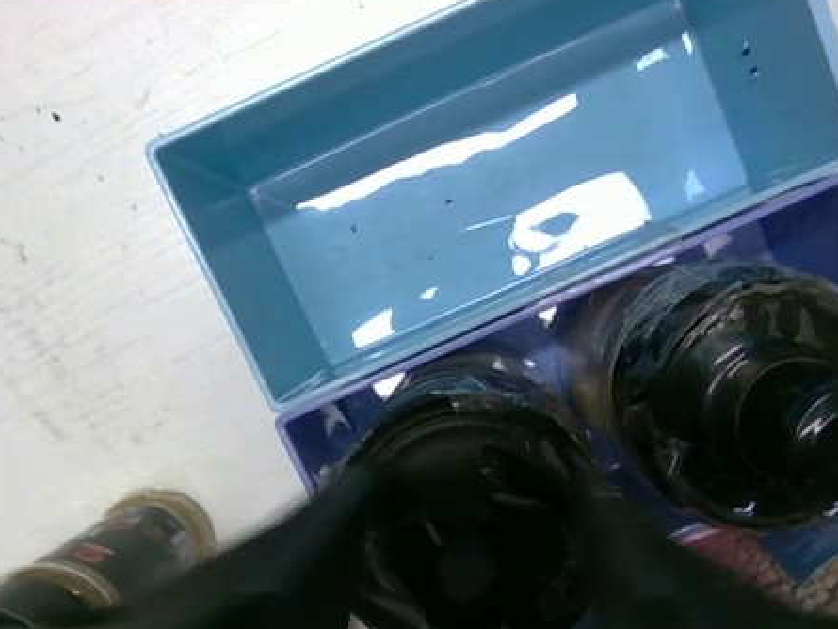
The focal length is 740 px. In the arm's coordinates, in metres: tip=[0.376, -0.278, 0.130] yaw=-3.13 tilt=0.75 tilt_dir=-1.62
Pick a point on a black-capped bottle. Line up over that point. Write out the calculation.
Black-capped bottle: pixel (473, 543)
Spot straight below the gripper: (475, 484)
Offset right in the picture ≈ 0.000 m
Offset up in the picture ≈ -0.013 m
Picture right, in the arm's axes = (cos(yaw), sin(yaw)) = (cos(-3.13), sin(-3.13)) = (-1.000, -0.012)
Picture up, in the arm's axes = (-sin(yaw), cos(yaw)) = (0.012, -1.000)
Move = offset right * picture right + offset up * picture up = 0.000 * (-1.000, -0.012) + (-0.013) * (0.012, -1.000) = (0.000, 0.013) m
Goal = tip + move = (0.376, -0.278) + (0.000, 0.013) = (0.376, -0.265) m
Distance to move = sqrt(0.000^2 + 0.013^2) = 0.013 m
Already lined up (within 0.02 m)? 0.013 < 0.02, so yes
